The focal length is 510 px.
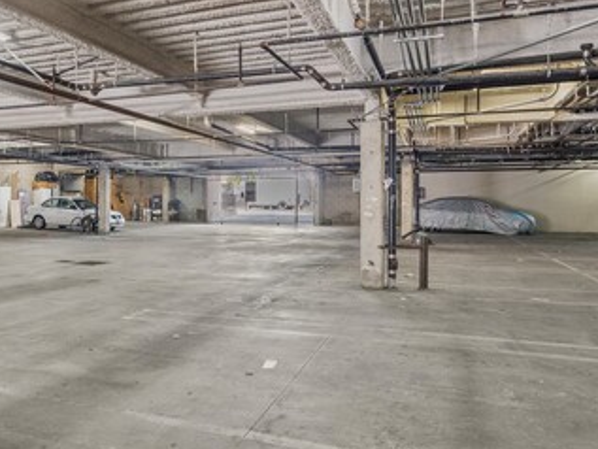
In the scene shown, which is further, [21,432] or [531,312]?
[531,312]

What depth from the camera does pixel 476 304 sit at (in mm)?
6867

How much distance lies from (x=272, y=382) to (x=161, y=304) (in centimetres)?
284

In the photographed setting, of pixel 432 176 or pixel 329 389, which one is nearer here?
pixel 329 389

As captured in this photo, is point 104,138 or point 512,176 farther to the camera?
point 512,176

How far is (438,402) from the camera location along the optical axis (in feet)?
11.5

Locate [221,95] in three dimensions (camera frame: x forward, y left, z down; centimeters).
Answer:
(832, 132, -216)

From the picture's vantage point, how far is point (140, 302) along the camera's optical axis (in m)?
6.19

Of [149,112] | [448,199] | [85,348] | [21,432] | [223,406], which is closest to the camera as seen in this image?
[21,432]

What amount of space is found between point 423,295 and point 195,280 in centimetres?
338

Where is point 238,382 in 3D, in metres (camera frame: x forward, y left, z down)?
(3.67, 0.45, 1.11)

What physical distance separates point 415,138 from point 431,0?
8.50m

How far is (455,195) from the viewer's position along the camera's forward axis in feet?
72.8

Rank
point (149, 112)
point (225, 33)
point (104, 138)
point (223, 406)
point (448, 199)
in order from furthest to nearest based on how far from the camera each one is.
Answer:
point (448, 199)
point (104, 138)
point (149, 112)
point (225, 33)
point (223, 406)

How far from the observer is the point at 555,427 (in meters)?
3.24

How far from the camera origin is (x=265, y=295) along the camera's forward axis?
6.99 metres

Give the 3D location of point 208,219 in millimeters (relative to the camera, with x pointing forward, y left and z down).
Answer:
(27611, 5094, -282)

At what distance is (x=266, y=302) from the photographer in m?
6.49

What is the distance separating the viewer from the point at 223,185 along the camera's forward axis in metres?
30.1

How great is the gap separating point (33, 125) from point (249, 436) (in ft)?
30.9

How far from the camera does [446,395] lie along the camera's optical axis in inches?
144

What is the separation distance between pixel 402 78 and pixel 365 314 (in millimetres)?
2735

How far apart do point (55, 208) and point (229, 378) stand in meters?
17.6
